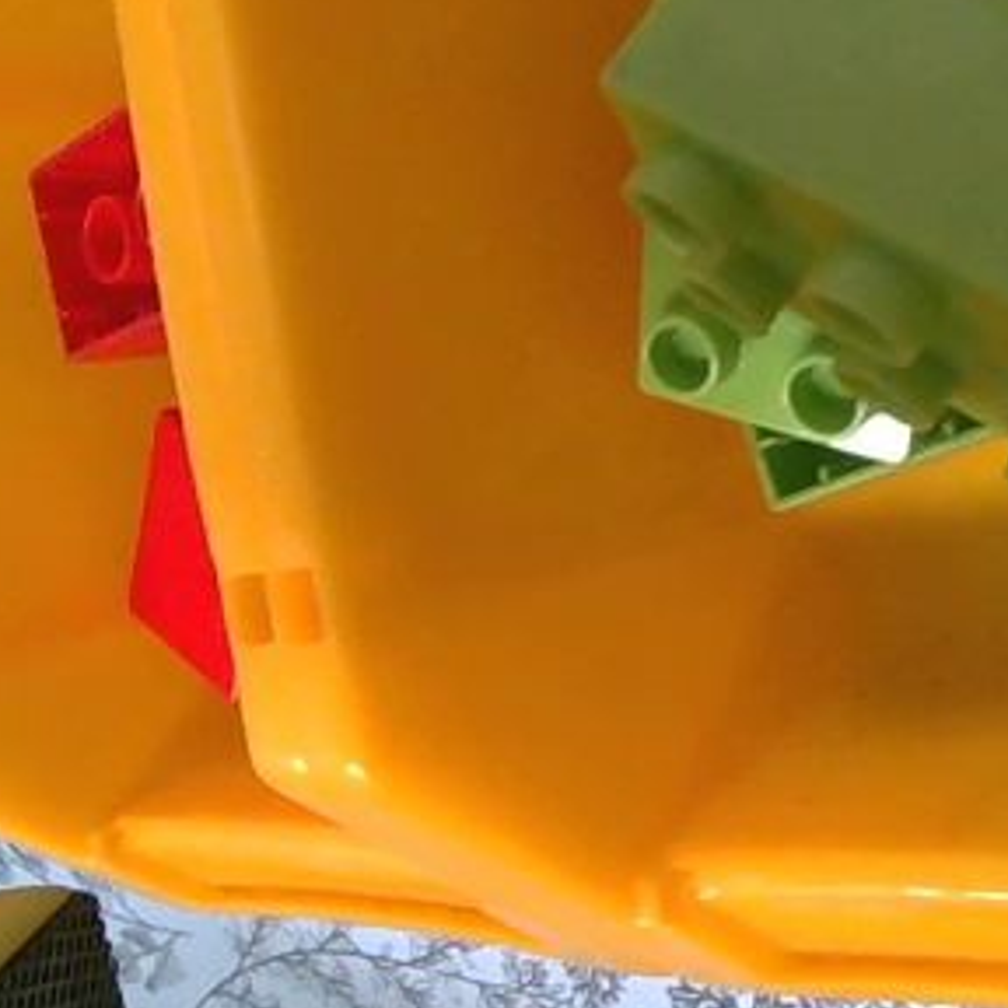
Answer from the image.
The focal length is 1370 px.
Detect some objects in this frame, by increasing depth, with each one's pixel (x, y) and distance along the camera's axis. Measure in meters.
- green toy brick: [782, 379]; 0.136 m
- green toy brick: [792, 470]; 0.151 m
- red toy brick: [96, 243]; 0.209 m
- red toy brick: [176, 586]; 0.222 m

